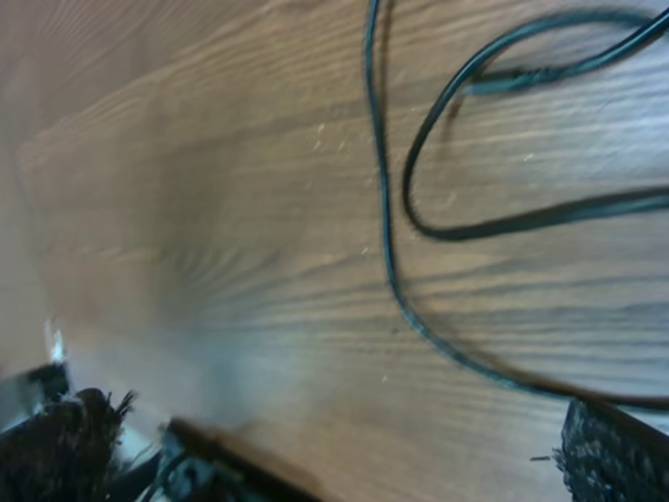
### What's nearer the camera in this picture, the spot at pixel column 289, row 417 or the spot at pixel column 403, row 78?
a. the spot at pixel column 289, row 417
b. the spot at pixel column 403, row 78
b

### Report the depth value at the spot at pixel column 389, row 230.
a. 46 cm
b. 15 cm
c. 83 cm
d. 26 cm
d

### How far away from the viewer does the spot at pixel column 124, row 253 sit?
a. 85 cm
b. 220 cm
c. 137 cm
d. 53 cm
d

